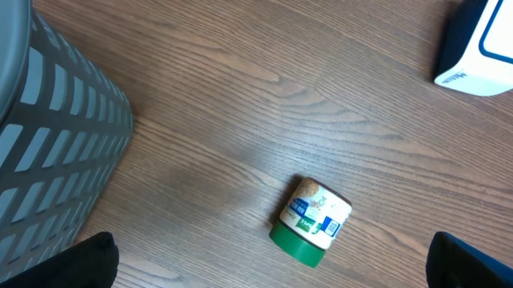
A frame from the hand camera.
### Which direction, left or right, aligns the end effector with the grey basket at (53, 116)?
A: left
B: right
A

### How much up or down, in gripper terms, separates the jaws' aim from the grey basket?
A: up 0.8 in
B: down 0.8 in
A

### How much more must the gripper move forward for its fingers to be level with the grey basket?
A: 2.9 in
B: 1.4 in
A

